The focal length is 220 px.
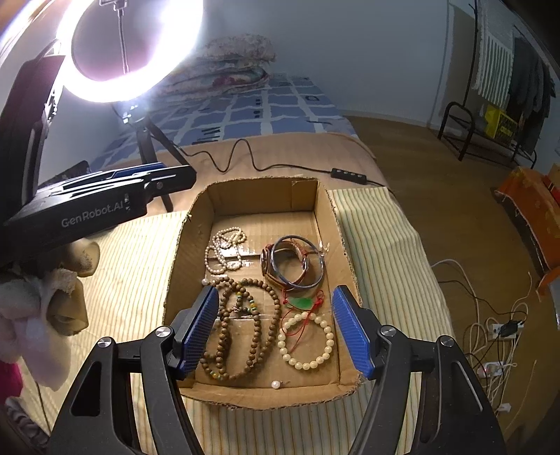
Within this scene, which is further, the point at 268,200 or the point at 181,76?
the point at 181,76

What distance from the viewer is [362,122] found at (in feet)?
4.425

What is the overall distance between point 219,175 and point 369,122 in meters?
1.426

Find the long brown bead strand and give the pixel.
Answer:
[245, 329]

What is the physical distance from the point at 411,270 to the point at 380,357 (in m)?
0.240

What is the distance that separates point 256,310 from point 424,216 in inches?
33.76

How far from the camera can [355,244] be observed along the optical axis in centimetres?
28.1

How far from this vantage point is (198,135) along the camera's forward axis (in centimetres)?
58.3

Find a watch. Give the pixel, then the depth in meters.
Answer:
(294, 263), 0.267 meters

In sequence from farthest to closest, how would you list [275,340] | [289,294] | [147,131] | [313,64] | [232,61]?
[313,64]
[232,61]
[147,131]
[289,294]
[275,340]

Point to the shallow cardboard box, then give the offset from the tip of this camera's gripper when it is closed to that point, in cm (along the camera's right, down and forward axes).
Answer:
(326,217), offset (6.2, -5.5, 13.4)

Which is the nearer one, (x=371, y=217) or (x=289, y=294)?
(x=289, y=294)

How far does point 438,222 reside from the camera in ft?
2.397

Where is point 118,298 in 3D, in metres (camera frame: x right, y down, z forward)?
(-0.230, 0.097, 0.244)

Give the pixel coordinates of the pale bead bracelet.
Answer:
(308, 343)

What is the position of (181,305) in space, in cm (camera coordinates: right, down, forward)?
(-9.8, 7.6, 20.2)

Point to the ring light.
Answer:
(133,49)

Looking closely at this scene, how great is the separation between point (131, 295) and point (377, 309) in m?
0.328

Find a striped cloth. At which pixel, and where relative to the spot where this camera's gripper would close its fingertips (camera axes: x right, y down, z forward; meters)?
[133,291], offset (-0.205, 0.047, 0.124)

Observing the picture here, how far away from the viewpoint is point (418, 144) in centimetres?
116.5

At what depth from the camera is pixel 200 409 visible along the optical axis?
6.33 inches

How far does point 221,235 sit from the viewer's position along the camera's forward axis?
0.963 feet

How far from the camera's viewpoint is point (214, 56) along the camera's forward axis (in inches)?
28.32
